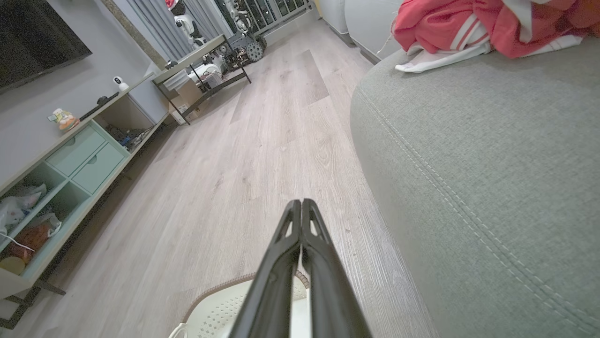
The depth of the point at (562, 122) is 189 mm.
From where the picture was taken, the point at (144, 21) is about 2847 mm away.
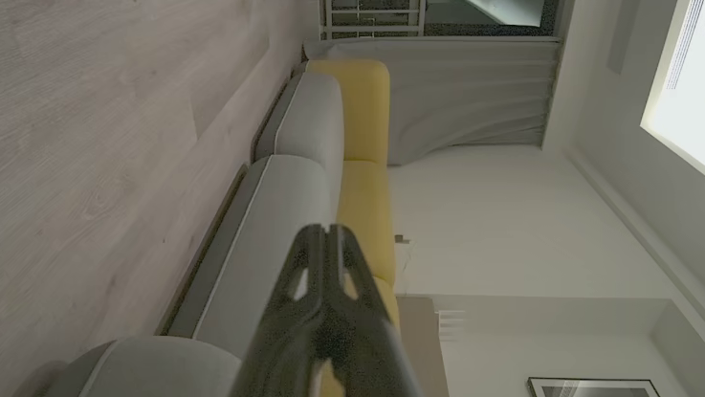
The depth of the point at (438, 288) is 2683 mm.
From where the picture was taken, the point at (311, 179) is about 1818 mm away.
